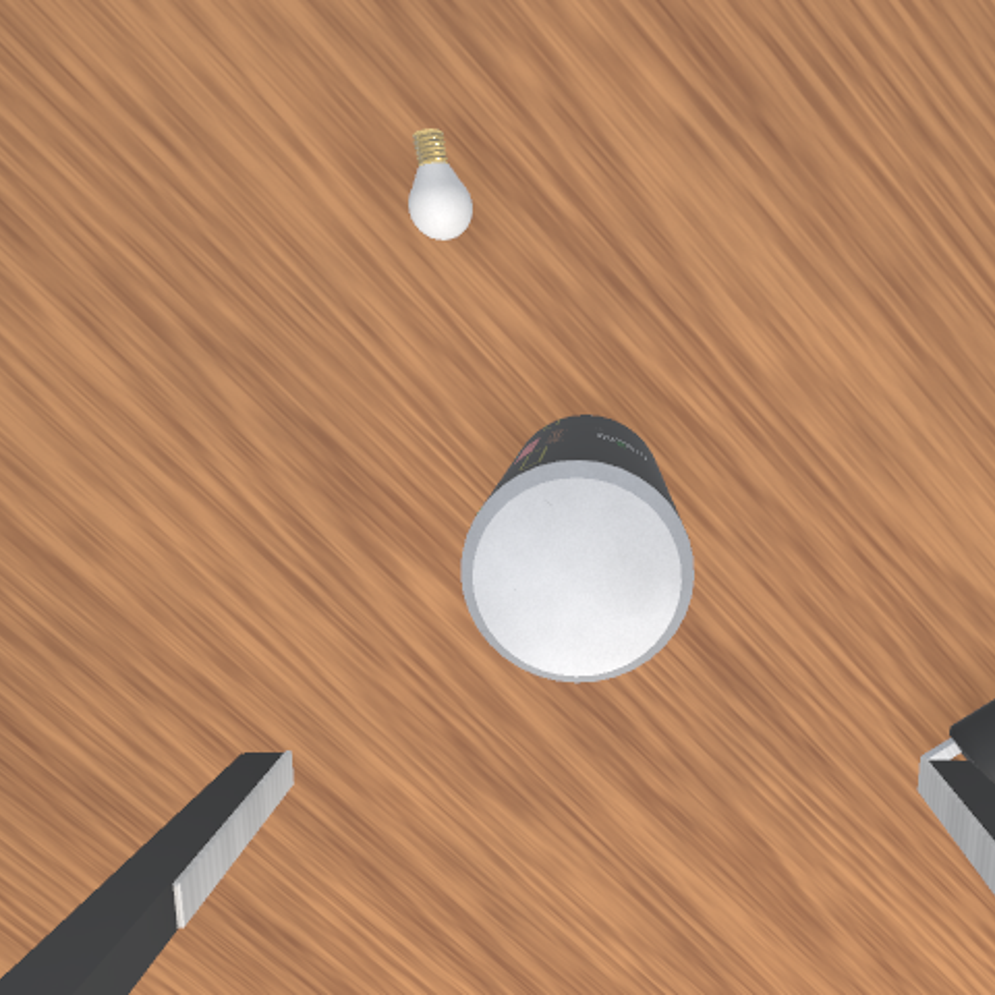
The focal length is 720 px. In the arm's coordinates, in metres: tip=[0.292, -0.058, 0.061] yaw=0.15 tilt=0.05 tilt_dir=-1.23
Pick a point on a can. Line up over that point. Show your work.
Can: at (579, 554)
Where the gripper would land: (603, 594)
Error right in the image ≈ -0.006 m
Error up in the image ≈ 0.011 m
Image right, in the arm's axes = (cos(yaw), sin(yaw)) = (cos(0.15), sin(0.15)) = (0.989, 0.149)
Image up, in the arm's axes = (-sin(yaw), cos(yaw)) = (-0.149, 0.989)
Move = error right × image right + error up × image up = -0.006 × (0.989, 0.149) + 0.011 × (-0.149, 0.989) = (-0.008, 0.010) m
Target = tip + move = (0.292, -0.058) + (-0.008, 0.010) = (0.284, -0.048) m
Length of the move = √((-0.008)² + 0.010²) = 0.013 m
Lined up before the move (within 0.02 m)? 0.013 < 0.02, so yes
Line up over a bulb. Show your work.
Bulb: at (438, 191)
Where the gripper would land: (603, 594)
Error right in the image ≈ -0.063 m
Error up in the image ≈ 0.122 m
Image right, in the arm's axes = (cos(yaw), sin(yaw)) = (cos(0.15), sin(0.15)) = (0.989, 0.149)
Image up, in the arm's axes = (-sin(yaw), cos(yaw)) = (-0.149, 0.989)
Move = error right × image right + error up × image up = -0.063 × (0.989, 0.149) + 0.122 × (-0.149, 0.989) = (-0.080, 0.111) m
Target = tip + move = (0.292, -0.058) + (-0.080, 0.111) = (0.212, 0.053) m
Length of the move = √((-0.080)² + 0.111²) = 0.137 m
Lined up before the move (within 0.02 m)? 0.137 ≥ 0.02, so no
